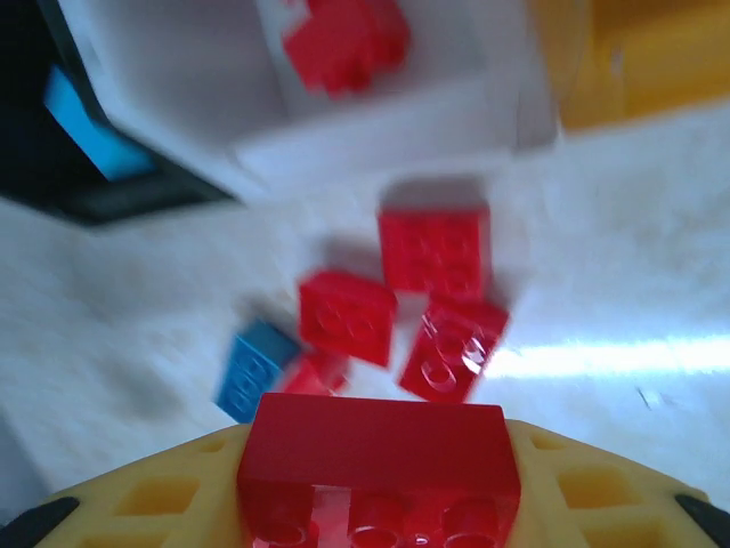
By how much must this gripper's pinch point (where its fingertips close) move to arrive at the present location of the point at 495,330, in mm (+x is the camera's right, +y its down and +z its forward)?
(49, -16, 78)

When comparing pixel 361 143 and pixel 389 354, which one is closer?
pixel 361 143

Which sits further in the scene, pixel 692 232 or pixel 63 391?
pixel 63 391

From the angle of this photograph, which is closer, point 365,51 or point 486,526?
point 486,526

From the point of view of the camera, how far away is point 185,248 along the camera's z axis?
0.265 m

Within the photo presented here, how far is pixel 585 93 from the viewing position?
4.24 inches

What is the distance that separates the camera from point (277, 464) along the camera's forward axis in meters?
0.071

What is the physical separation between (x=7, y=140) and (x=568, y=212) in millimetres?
249

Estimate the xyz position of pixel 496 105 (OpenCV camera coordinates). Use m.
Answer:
(0.035, -0.046, 0.119)

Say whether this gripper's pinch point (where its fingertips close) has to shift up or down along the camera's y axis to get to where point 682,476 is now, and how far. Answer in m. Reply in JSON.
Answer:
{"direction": "down", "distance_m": 0.045}

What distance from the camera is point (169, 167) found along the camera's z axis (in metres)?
0.166

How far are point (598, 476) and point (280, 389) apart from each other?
180 mm

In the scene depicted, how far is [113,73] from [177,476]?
11.7 cm

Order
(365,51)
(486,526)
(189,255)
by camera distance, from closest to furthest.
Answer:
(486,526), (365,51), (189,255)

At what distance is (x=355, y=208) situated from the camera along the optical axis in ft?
0.662

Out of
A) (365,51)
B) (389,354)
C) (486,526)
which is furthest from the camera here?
(389,354)

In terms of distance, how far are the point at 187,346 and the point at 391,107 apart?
0.773ft

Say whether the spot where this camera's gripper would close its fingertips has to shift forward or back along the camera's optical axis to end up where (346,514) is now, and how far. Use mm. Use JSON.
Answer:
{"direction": "back", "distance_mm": 22}

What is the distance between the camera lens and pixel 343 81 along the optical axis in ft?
0.492

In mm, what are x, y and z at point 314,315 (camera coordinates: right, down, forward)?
(-24, 17, 208)

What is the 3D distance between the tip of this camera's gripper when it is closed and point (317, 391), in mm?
124

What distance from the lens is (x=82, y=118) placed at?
0.531ft

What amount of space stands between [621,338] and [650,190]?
5.7 cm

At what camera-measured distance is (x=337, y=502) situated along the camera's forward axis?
0.070 meters

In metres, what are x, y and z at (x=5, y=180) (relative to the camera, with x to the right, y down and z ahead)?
(-0.168, -0.046, 0.206)

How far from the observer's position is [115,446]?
42.2cm
